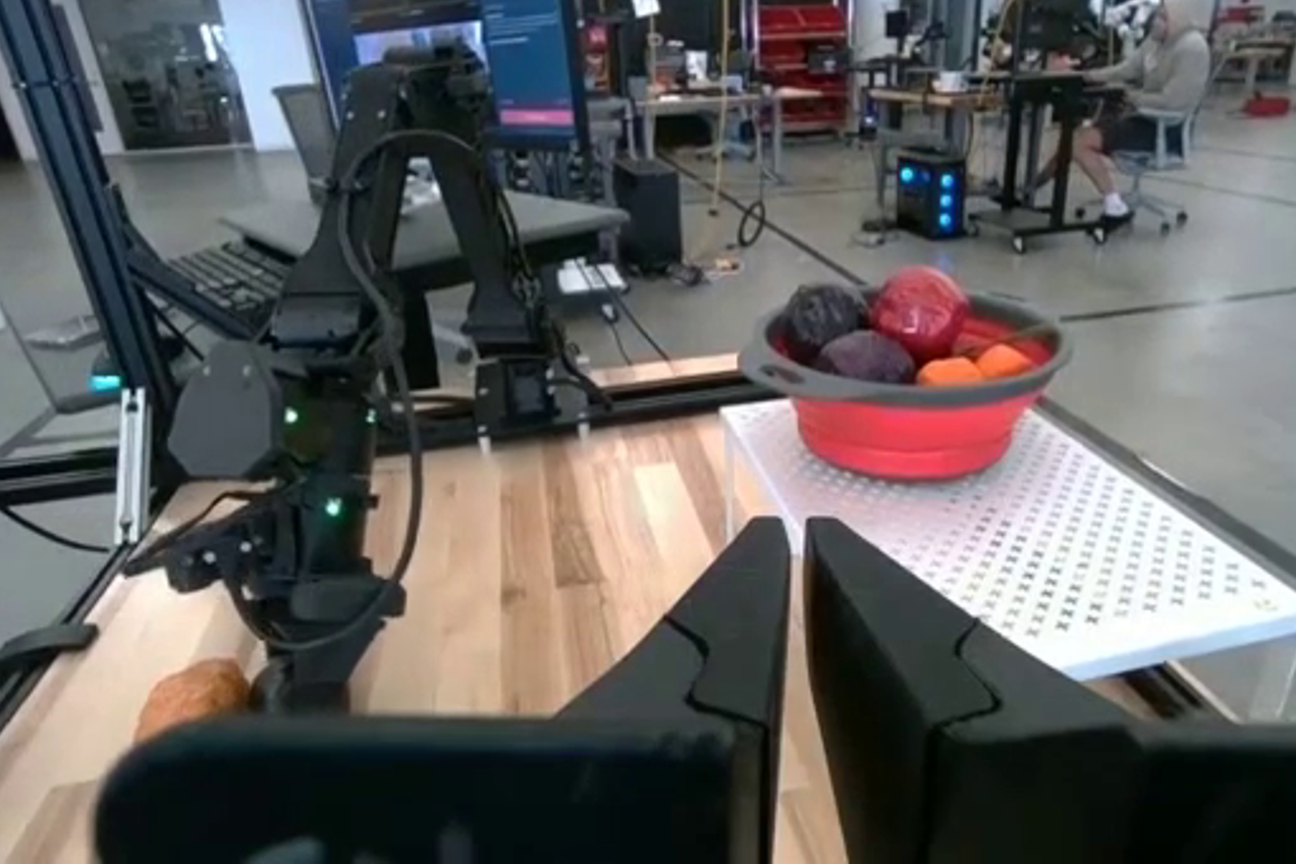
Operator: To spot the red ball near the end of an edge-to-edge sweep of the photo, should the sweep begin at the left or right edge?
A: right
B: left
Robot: B
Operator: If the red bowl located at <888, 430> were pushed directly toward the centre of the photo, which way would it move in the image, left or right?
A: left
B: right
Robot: A
